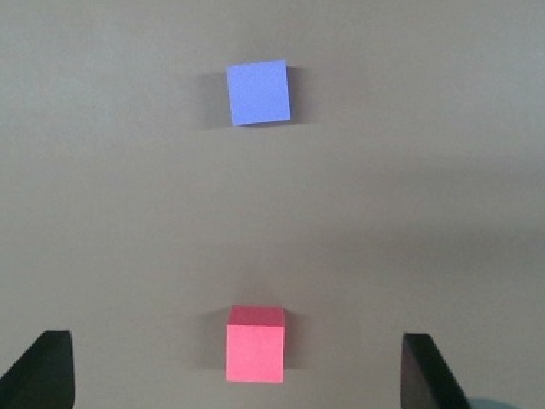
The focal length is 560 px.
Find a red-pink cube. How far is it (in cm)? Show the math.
Pixel: (255, 346)
Endpoints: (255, 306), (255, 382)
Apparent size = 382 - 306 = 76 px
Actual size ≈ 8.1 cm
Distance = focal length · actual size / apparent size = 560 · 8.1 / 76 = 59.7 cm
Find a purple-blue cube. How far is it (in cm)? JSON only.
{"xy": [259, 92], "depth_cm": 56.8}
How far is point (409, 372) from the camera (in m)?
0.144
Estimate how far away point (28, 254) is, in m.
0.638
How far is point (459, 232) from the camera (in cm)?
63.5
